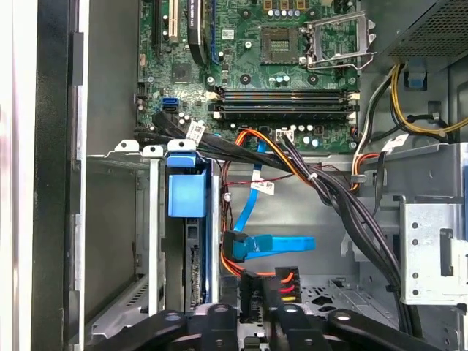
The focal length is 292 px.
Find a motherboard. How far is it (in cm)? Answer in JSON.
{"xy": [278, 52], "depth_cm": 32.1}
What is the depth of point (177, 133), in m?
0.260
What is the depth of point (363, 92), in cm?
33.0
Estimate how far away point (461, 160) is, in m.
0.173
